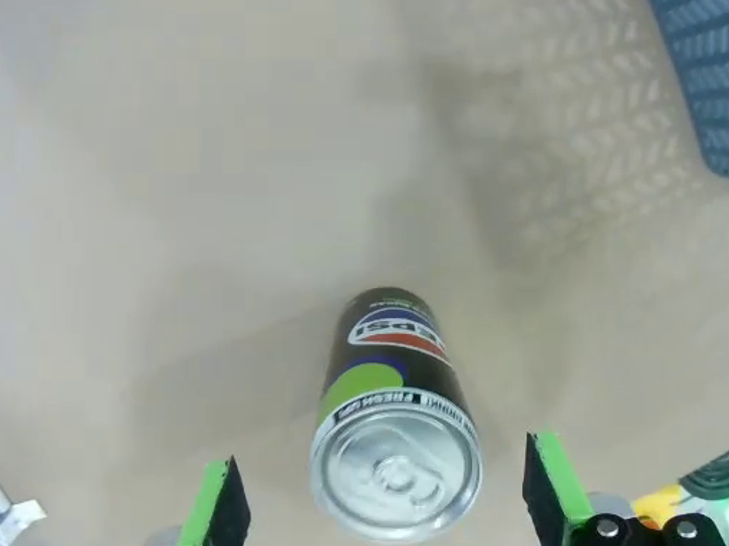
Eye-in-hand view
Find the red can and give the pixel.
No red can in this image
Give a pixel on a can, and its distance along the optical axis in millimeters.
(392, 409), 140 mm
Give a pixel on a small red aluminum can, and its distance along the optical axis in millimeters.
Not visible
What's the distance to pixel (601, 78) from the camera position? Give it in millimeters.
245
